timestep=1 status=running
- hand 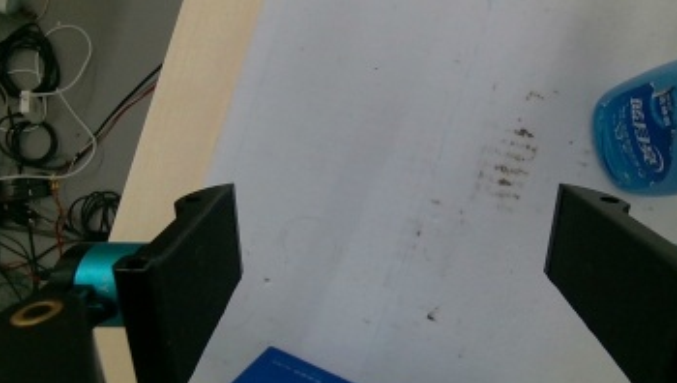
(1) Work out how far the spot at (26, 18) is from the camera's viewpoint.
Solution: 48.6 in
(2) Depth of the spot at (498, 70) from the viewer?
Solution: 14.1 in
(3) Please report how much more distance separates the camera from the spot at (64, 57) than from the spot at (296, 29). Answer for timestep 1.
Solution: 32.3 in
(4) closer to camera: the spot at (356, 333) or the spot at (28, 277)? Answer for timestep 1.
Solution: The spot at (356, 333)
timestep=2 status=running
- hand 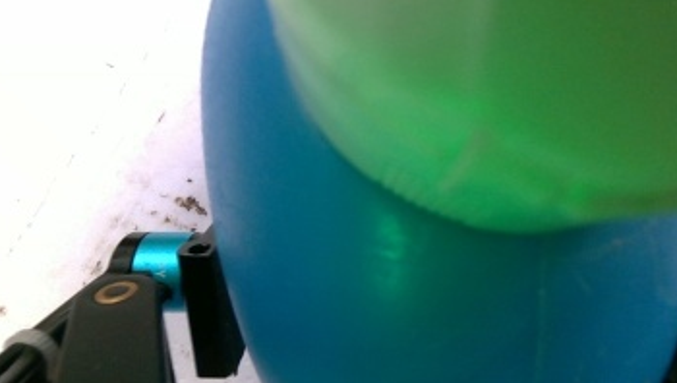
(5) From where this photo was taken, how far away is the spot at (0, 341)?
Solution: 7.5 in
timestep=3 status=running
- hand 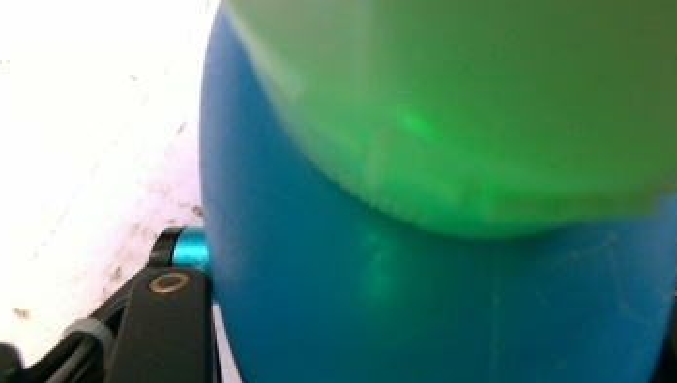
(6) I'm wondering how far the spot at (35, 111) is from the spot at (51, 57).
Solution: 1.2 in
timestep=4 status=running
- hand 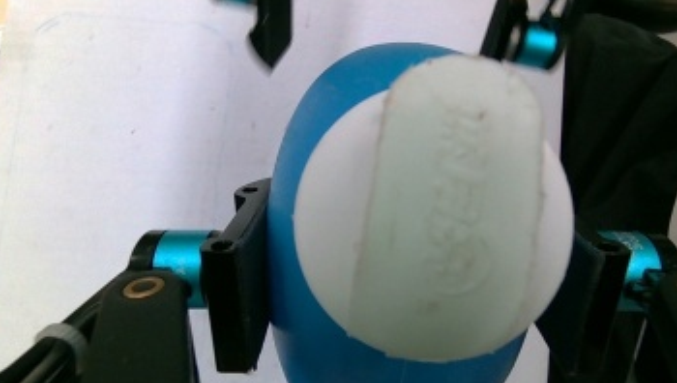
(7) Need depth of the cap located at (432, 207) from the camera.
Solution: 2.3 in
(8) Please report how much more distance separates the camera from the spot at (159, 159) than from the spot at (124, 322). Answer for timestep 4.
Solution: 12.2 in
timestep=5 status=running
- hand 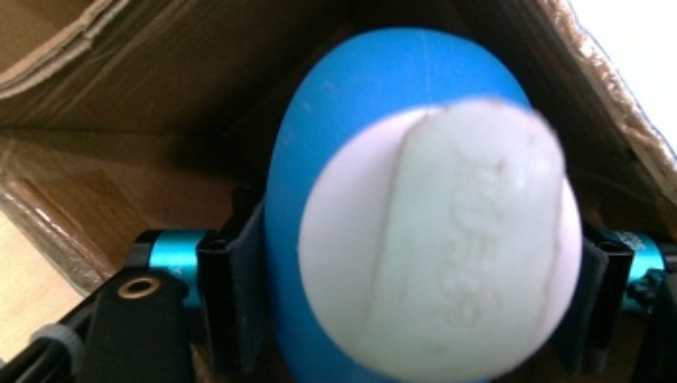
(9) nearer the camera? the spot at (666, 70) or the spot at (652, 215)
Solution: The spot at (652, 215)
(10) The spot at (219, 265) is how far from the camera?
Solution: 3.1 in
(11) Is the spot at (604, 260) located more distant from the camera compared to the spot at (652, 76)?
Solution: No
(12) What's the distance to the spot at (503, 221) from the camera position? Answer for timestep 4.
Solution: 2.3 in
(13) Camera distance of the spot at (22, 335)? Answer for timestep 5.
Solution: 10.3 in
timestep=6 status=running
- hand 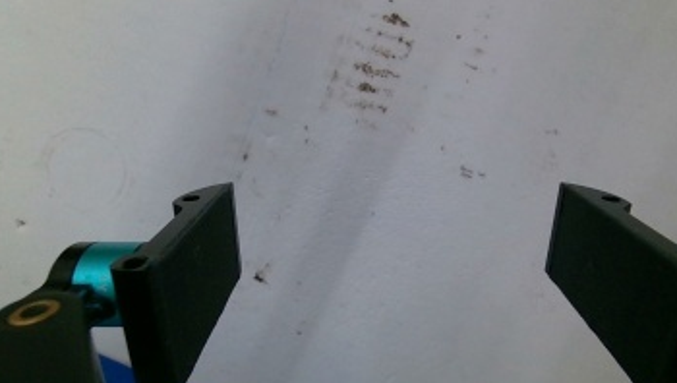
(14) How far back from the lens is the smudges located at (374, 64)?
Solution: 10.2 in
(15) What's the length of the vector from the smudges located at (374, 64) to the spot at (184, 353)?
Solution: 8.5 in
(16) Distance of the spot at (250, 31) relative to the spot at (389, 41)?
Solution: 3.4 in
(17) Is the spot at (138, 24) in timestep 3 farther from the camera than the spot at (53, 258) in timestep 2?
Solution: Yes
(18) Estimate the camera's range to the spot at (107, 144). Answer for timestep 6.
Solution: 10.6 in
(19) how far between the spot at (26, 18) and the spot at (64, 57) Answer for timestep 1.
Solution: 6.4 in
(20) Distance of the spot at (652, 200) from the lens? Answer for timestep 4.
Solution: 13.5 in
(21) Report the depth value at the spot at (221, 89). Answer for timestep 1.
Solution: 16.9 in
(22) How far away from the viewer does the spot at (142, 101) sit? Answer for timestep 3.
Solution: 8.7 in
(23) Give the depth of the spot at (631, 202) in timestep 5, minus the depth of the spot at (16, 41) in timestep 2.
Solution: -5.0 in
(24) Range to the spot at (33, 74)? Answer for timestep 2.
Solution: 8.5 in
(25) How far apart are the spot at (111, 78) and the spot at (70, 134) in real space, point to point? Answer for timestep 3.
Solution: 1.4 in
